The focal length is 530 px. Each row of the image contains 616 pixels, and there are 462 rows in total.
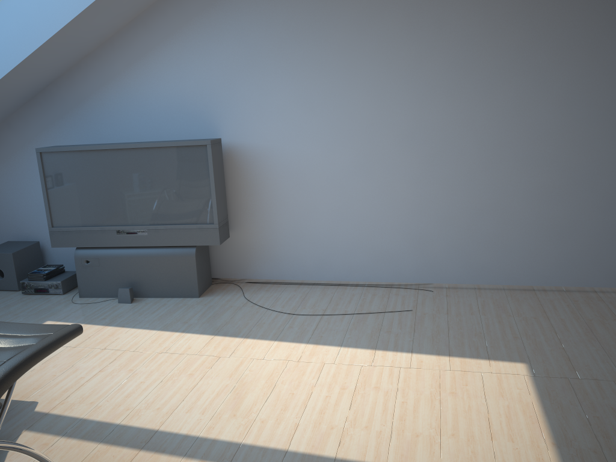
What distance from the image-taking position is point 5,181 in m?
5.75

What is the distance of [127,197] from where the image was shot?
4919 mm

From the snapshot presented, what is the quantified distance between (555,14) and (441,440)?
3.39 meters

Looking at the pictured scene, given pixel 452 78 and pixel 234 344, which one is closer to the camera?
pixel 234 344

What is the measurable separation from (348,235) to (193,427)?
2533 mm

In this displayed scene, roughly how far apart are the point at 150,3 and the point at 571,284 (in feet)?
14.9

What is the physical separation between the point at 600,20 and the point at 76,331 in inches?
169

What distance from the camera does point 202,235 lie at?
4.88 meters

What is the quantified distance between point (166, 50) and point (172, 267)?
6.66ft

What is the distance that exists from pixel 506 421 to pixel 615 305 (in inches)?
82.3

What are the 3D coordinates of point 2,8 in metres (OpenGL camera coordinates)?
(-2.60, 1.89, -4.54)

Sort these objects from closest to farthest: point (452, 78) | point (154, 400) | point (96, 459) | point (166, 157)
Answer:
1. point (96, 459)
2. point (154, 400)
3. point (452, 78)
4. point (166, 157)

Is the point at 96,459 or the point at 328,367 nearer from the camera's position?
the point at 96,459

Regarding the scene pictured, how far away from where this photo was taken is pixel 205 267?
5171 mm

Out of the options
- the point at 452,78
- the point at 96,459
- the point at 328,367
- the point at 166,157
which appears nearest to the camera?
the point at 96,459

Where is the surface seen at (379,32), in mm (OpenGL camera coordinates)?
(610, 1688, -4528)

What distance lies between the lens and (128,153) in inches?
190

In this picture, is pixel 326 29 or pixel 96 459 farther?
pixel 326 29

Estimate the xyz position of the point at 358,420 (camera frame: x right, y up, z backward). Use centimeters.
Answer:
(28, -103, -290)

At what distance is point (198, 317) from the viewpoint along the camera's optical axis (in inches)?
177

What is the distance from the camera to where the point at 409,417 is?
2.91 m

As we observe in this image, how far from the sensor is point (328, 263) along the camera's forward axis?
511 centimetres

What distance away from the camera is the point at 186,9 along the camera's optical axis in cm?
487
